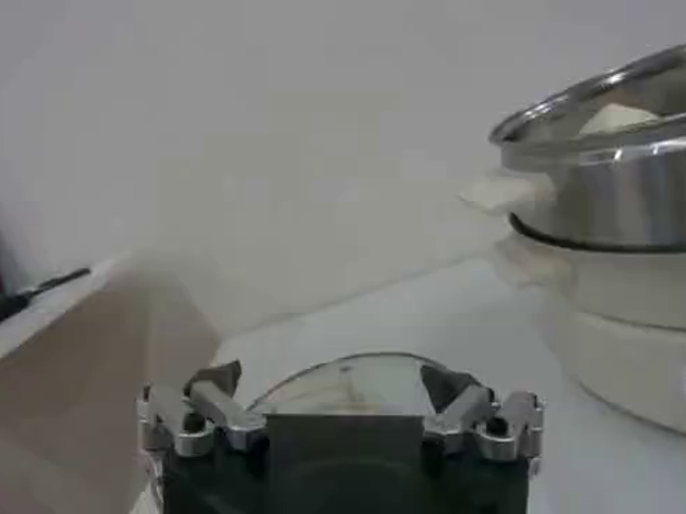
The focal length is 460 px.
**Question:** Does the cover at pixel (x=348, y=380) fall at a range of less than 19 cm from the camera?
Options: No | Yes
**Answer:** No

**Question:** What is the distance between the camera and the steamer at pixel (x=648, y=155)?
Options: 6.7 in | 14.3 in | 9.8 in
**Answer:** 9.8 in

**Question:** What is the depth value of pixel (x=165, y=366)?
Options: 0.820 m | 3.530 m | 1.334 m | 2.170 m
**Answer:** 0.820 m

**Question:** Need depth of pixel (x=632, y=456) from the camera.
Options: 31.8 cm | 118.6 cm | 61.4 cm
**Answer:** 31.8 cm

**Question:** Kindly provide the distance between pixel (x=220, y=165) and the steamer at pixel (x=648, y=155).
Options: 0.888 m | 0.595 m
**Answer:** 0.595 m

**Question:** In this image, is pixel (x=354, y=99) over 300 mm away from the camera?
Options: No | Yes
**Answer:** Yes

